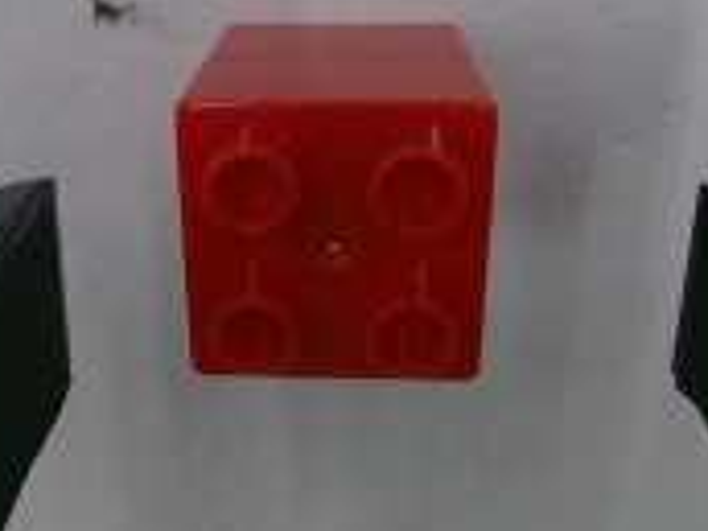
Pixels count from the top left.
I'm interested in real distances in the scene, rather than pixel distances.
Q: Work out how far the spot at pixel (426, 388) is from the spot at pixel (125, 401). Tell me briefly.
A: Approximately 48 millimetres.
Q: Work out how far the spot at pixel (541, 187) is from the spot at pixel (656, 249). Tell me briefly.
A: Approximately 20 millimetres.
Q: Work out how far the spot at pixel (216, 22) is from the spot at pixel (364, 500). Tell me briefly.
A: Approximately 82 millimetres.
Q: Could you estimate how far the spot at pixel (125, 401) is from the camera? Tell me briefly.
A: Roughly 144 millimetres from the viewpoint.
Q: what depth is the spot at pixel (541, 187) at
Answer in a sentence.
A: I'd say 129 millimetres.
Q: How far does the spot at pixel (426, 388) lie from the point of view of this shot? Tell me briefly.
A: Somewhere near 144 millimetres.
Q: Is the spot at pixel (364, 500) nearer the camera than the spot at pixel (463, 26), or is it the reverse? Answer in a sentence.
A: The nearer one is the spot at pixel (463, 26).
Q: The spot at pixel (656, 249) is how far from the camera? Answer in a sentence.
A: It's 134 millimetres away.
